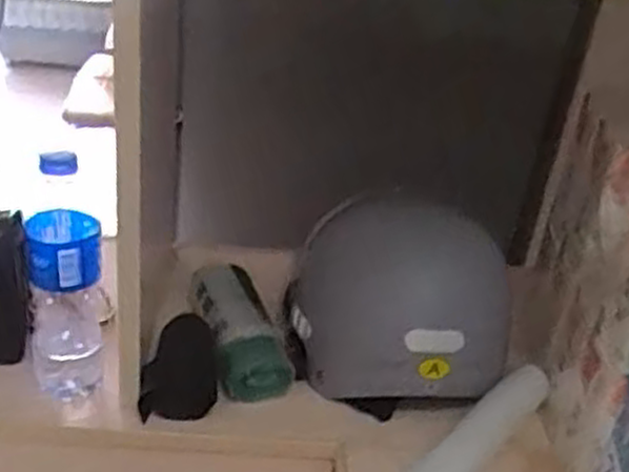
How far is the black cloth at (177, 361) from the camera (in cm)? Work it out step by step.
Edge pixels: (182, 313), (182, 421)
Real span ≈ 10.2 cm
Span in the image = 421 - 313 = 108 px
Focal length ≈ 830 px
Distance = focal length · real span / span in the image = 830 · 10.2 / 108 = 78.4 cm
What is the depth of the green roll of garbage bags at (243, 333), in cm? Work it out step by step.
Edge pixels: (219, 263), (264, 400)
Real span ≈ 14.4 cm
Span in the image = √((264 - 219)² + (400 - 263)²) = 144 px
Distance = focal length · real span / span in the image = 830 · 14.4 / 144 = 83.0 cm
